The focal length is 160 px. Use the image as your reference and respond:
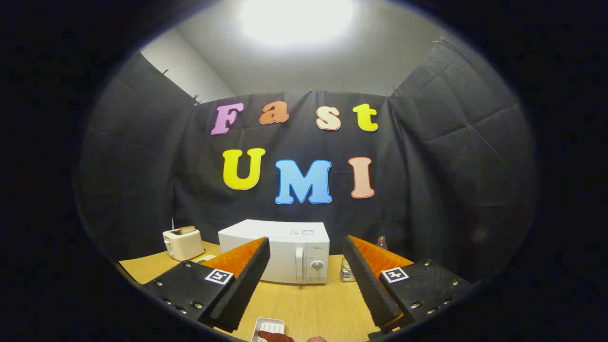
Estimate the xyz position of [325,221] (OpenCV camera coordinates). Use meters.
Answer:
(0.097, 0.295, 0.875)

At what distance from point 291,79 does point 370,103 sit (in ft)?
5.352

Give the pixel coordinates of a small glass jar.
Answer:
[348, 270]

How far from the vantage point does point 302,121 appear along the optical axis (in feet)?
3.303

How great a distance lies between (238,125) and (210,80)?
158.0 cm

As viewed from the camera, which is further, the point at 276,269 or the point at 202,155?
the point at 202,155

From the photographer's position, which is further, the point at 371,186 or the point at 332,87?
the point at 332,87

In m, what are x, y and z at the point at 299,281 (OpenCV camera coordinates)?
(-0.033, 0.427, 0.435)

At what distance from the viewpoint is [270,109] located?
1.043 metres

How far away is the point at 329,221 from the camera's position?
0.873 m

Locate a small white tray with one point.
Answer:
(269, 327)

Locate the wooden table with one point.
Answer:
(313, 304)

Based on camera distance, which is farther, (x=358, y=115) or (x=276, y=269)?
(x=358, y=115)

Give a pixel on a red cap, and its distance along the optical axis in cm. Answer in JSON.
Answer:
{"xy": [381, 242], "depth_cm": 48.2}

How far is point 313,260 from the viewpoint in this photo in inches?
17.21

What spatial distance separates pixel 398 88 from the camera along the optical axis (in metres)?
0.834

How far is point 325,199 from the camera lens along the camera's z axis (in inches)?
35.53

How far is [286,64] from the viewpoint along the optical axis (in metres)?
1.713

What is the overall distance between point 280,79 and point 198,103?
4.861 feet

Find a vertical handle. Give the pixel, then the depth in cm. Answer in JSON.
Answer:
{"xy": [299, 263], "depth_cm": 42.2}

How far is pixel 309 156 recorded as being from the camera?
957mm

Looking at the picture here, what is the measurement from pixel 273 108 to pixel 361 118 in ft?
2.146

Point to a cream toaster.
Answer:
(183,243)
